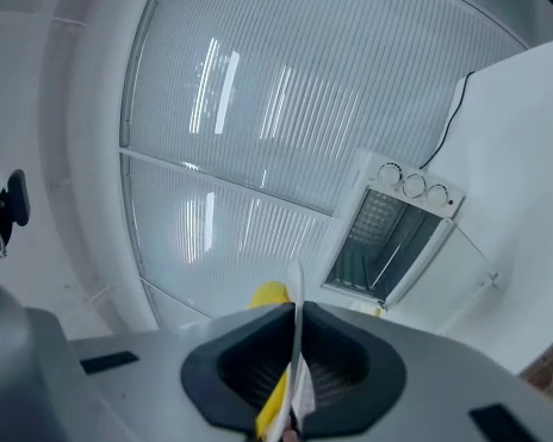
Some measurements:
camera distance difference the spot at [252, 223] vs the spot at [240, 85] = 22 centimetres
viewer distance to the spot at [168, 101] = 70 centimetres
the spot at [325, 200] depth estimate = 67 centimetres
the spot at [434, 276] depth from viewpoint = 33 centimetres
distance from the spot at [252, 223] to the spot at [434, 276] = 69 centimetres
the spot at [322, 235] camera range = 73 centimetres
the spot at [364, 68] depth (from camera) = 44 centimetres
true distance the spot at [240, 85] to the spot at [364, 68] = 45 centimetres
